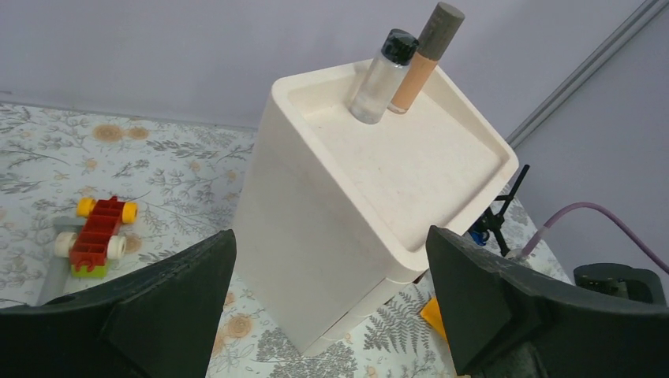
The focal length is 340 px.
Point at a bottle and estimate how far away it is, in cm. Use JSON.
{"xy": [389, 67], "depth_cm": 31.4}
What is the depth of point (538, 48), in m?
0.679
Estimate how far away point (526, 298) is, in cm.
7.3
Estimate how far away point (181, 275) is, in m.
0.096
